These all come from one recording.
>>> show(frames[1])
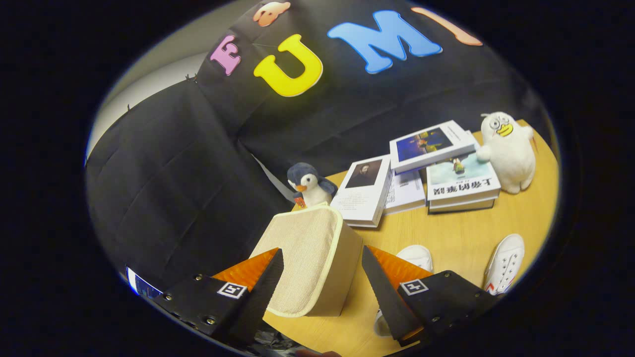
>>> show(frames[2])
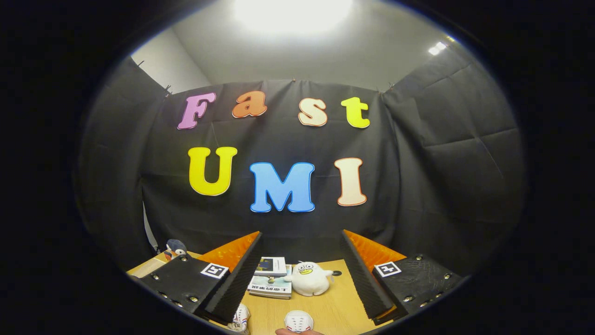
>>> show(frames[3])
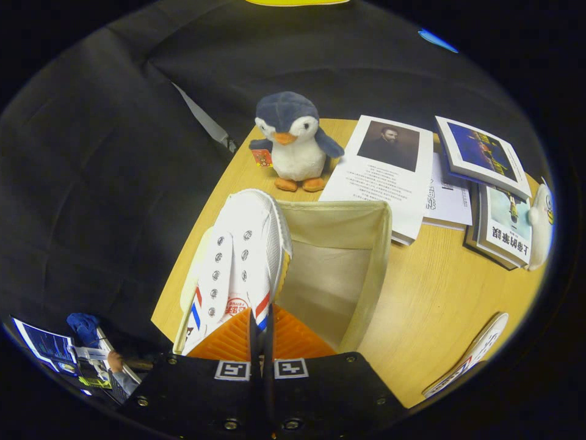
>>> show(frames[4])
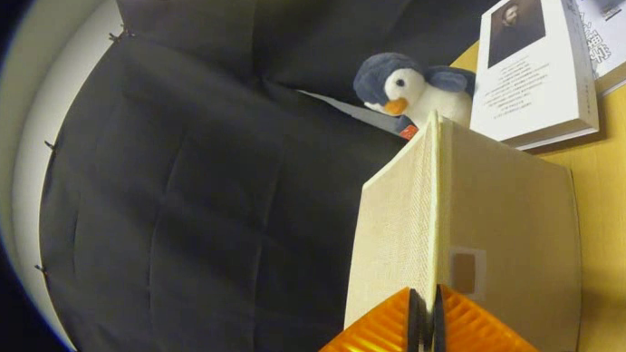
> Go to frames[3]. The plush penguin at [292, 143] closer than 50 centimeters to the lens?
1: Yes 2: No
1
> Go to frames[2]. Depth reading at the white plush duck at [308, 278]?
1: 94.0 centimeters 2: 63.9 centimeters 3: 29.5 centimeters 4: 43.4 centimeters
4
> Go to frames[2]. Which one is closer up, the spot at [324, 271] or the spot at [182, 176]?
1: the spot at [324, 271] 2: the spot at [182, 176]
1
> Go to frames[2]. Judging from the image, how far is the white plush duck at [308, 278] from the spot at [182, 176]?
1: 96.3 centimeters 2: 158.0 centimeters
1
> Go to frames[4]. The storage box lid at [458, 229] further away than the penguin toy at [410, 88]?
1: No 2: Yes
1
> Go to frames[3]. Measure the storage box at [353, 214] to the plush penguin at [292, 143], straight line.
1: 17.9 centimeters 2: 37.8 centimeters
1
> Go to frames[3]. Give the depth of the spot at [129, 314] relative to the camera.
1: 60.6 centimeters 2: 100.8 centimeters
1
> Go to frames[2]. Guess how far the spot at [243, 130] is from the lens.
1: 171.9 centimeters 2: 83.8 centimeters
2
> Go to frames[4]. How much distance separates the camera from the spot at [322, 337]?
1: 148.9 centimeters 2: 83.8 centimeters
2
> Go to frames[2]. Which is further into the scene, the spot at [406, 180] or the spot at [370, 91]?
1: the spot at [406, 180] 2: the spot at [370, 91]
2
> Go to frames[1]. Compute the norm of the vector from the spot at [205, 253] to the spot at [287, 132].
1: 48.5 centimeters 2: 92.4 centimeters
2
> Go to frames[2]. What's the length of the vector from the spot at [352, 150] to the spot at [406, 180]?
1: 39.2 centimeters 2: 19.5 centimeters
1
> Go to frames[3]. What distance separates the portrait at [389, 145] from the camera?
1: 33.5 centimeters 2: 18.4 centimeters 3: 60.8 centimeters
1
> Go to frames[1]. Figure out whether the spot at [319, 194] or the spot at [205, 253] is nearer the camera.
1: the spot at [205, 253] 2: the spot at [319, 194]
2
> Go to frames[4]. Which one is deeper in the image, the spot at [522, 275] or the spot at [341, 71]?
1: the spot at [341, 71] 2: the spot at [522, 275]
1
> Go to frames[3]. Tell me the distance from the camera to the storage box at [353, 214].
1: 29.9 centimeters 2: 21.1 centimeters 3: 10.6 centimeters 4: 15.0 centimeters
2
